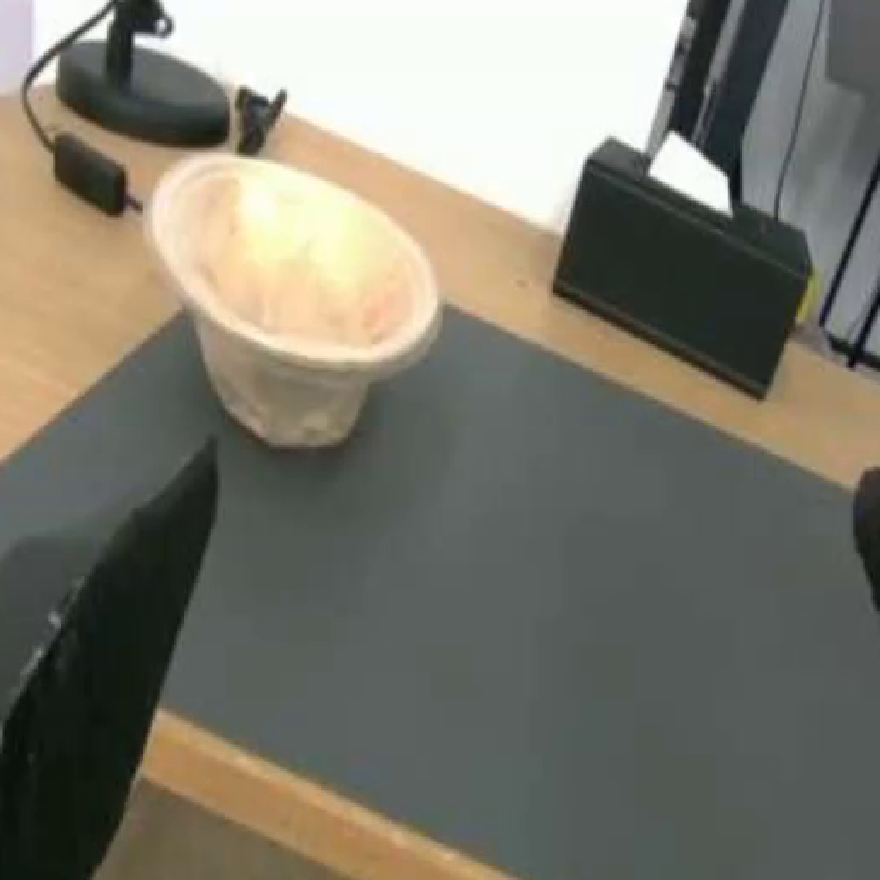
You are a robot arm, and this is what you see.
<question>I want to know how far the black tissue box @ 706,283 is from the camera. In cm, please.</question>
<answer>66.2</answer>
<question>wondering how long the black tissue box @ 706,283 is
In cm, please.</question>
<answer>18.8</answer>
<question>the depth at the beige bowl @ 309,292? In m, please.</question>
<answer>0.489</answer>
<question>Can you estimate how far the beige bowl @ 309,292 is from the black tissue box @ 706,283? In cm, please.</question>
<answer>33.5</answer>
